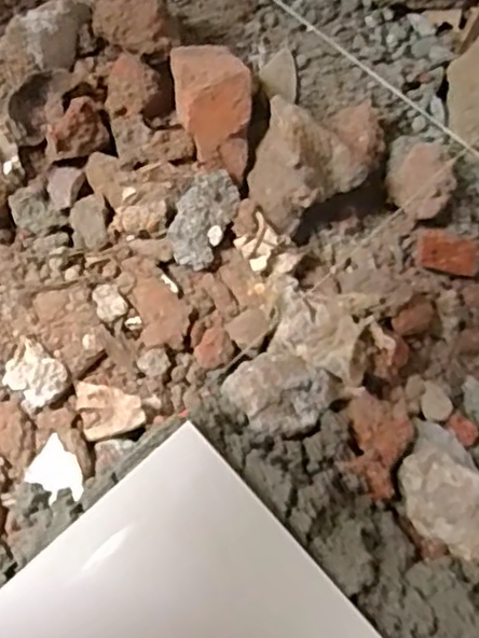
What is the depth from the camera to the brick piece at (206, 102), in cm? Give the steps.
Edge pixels: (204, 45), (204, 158)
Actual size parallel to the image plane ≈ 7.1 cm
Size in pixels = 158 - 45 = 113 px
Focal length ≈ 710 px
Depth = focal length · actual size / size in pixels = 710 · 7.1 / 113 = 44.6 cm
